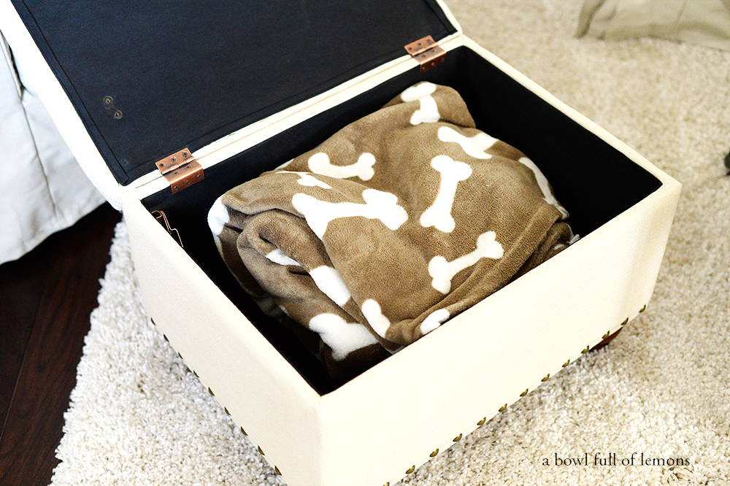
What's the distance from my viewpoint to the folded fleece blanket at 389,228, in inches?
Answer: The camera is 47.5 in from the folded fleece blanket at 389,228.
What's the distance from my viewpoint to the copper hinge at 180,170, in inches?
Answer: The camera is 48.6 in from the copper hinge at 180,170.
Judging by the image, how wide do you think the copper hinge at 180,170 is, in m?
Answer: About 0.055 m across.
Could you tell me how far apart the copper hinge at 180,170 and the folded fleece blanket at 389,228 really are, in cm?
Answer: I'd say 25.6 cm.
